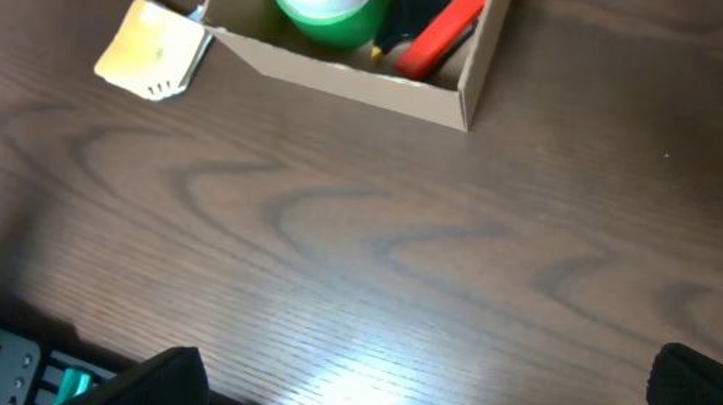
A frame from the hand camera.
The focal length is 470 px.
Should the gripper move to the right or to the left in order to line up with the white tape roll located at (323, 5)?
(A) left
(B) right
Answer: (A) left
In this photo, is the box located at (365, 79) on the right or the left side of the gripper?
(A) left
(B) right
Answer: (A) left
To land on the white tape roll located at (323, 5), should the box located at (365, 79) move up or down on screen?
(A) down
(B) up
Answer: (B) up
